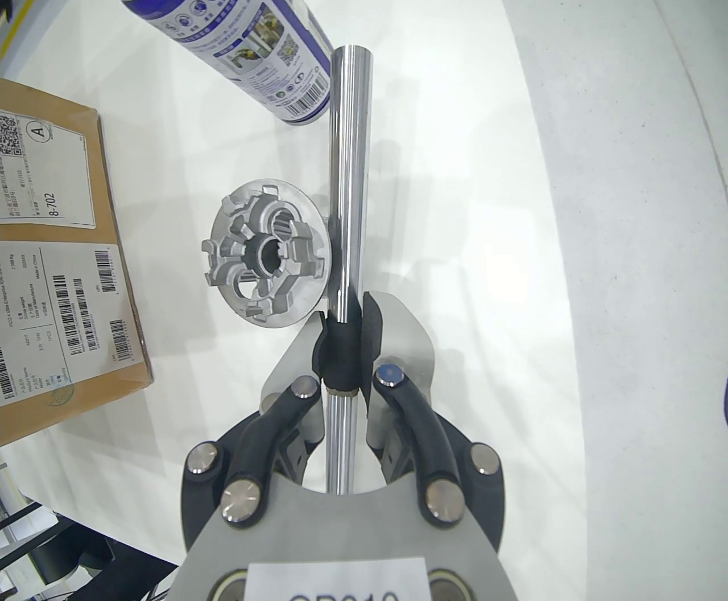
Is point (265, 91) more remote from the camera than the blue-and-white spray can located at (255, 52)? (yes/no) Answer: Yes.
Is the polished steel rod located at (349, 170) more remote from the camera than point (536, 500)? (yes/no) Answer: No.
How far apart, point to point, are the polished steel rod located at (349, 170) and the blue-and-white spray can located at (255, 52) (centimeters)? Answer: 5.6
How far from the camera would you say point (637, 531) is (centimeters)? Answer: 13.2
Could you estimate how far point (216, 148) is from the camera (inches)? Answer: 7.0
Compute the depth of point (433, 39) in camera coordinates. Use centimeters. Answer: 12.0
